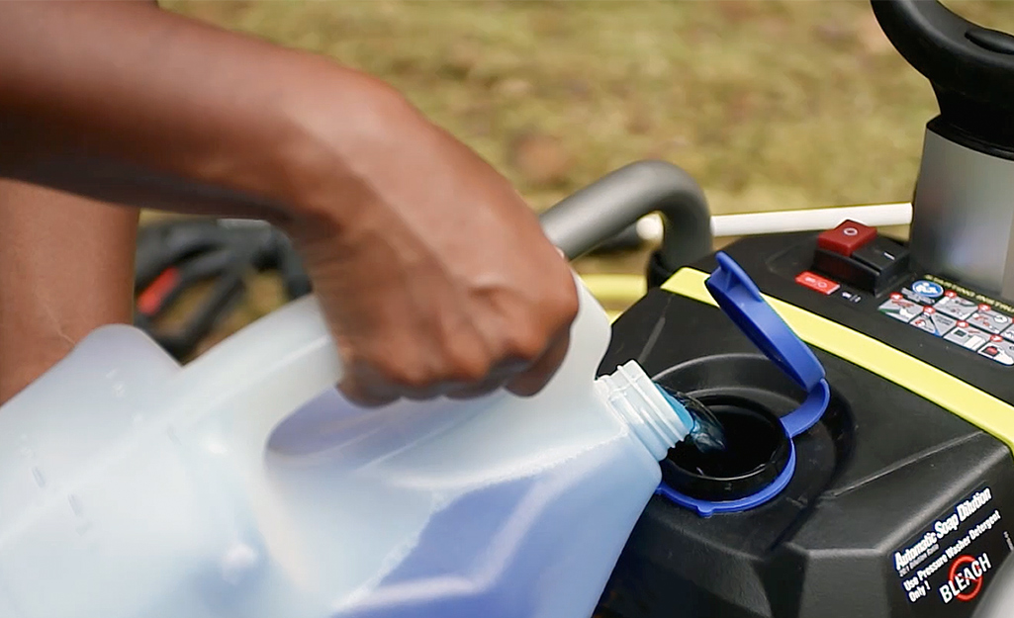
How much distance separates the camera from the blue flip-top cap at (782, 356)?
~638mm.
How far from the camera would you say the metal handle tube is?
~827mm.
depth from camera for the spot at (51, 312)
~788mm.
